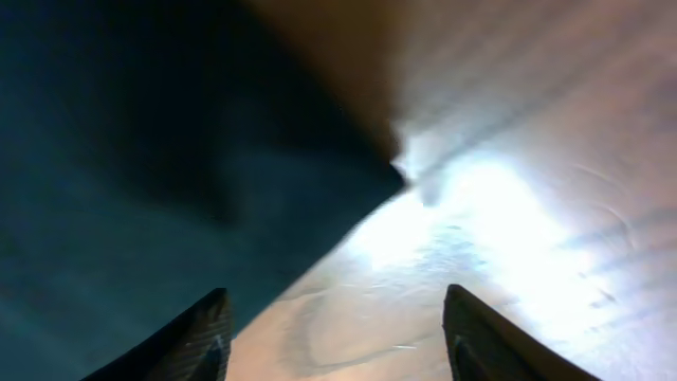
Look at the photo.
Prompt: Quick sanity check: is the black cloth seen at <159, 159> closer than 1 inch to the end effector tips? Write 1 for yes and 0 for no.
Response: 0

